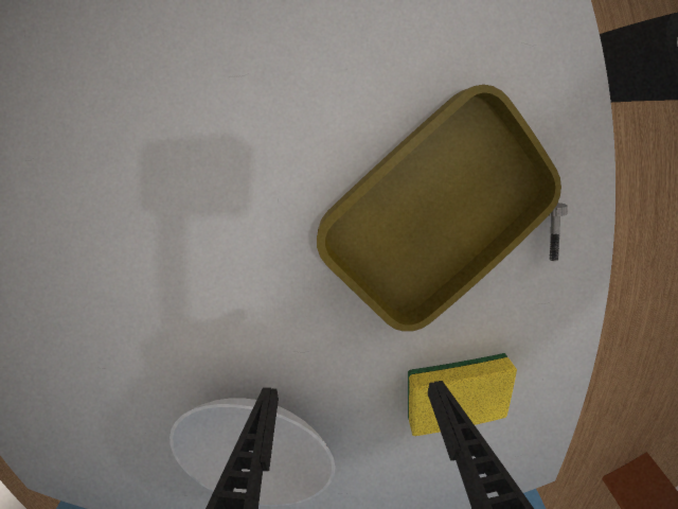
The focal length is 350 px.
- Less than 20 inches between the lens and the spot at 357,470?
- Yes.
- At what distance from the camera does the sponge near 469,387 appear? Tell me briefly.
- Estimated at 9.8 inches.
- I want to know how far the bolt near 555,229 is from the camera. Tell me briefly.
- 8.8 inches or so.
- does the camera sit more than 4 inches from the tray near 441,209
- Yes.
